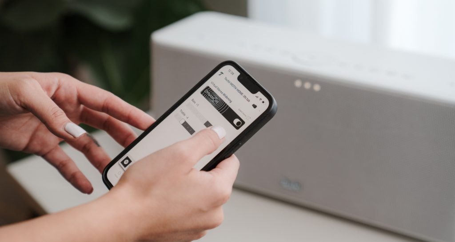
[request] Which is farther from the spot the photo was taken from, the smartphone located at (203, 112) or the spot at (183, 82)? Format: JSON
[reply] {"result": "spot at (183, 82)"}
[request] How far off is the black phone case located at (230, 145) from whoever took this picture, in centimetres? Format: JSON
[reply] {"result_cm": 55.7}
[request] how far between the spot at (183, 82) and the black phone case located at (230, 145)
Give it in centimetres. Format: JSON
[reply] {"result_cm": 18.1}
[request] What is the depth value of the spot at (398, 148), in centimetres? Format: JSON
[reply] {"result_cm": 62.4}
[request] Give me the depth of the spot at (398, 89). Give it in centimetres. Format: JSON
[reply] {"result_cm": 61.0}
[request] How far do you reckon the spot at (398, 89) is from the smartphone located at (203, 112), in centimetres? Format: JSON
[reply] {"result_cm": 17.4}
[request] What's the depth to the spot at (15, 126), in centimetres? Format: JSON
[reply] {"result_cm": 62.6}
[request] Length of the straight line joining the spot at (15, 126) and the spot at (398, 148), in centimetres? Format: JSON
[reply] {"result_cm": 34.8}
